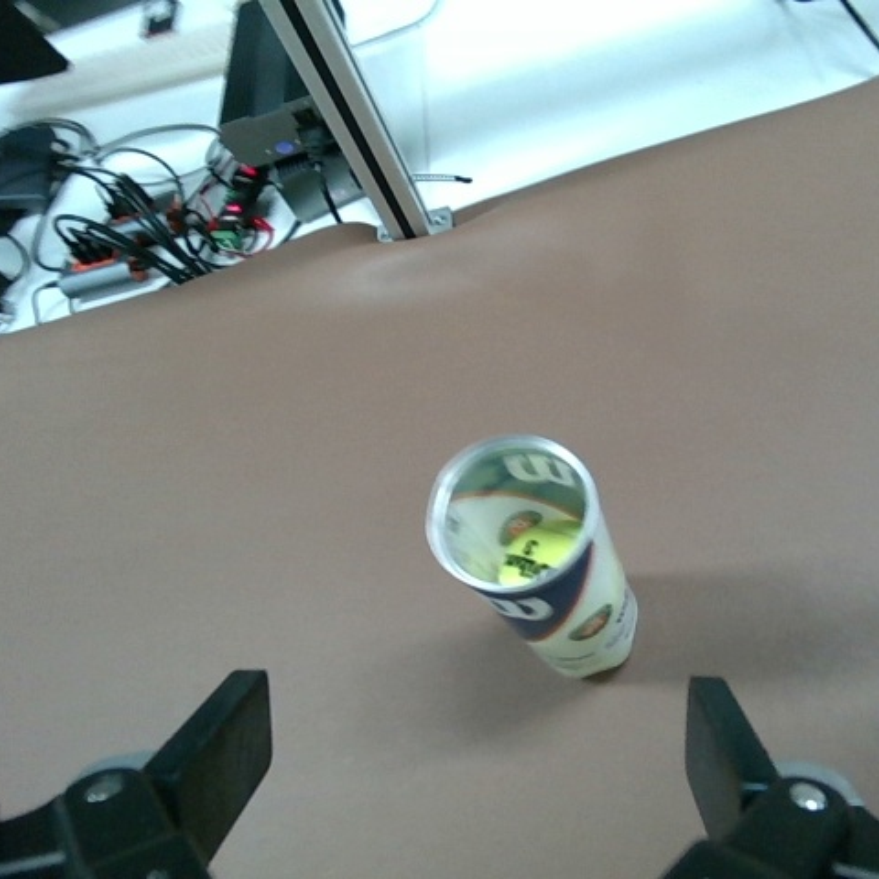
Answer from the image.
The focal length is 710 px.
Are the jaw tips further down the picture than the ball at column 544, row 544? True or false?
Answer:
True.
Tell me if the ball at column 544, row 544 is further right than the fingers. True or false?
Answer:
True.
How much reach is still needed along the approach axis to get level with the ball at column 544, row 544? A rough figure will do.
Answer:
About 8 in.
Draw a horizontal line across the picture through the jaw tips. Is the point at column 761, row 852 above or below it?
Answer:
Below.
